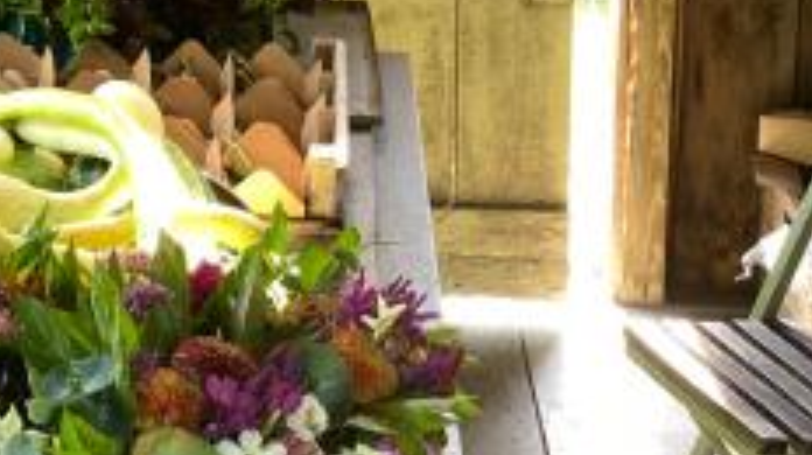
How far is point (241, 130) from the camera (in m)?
3.826
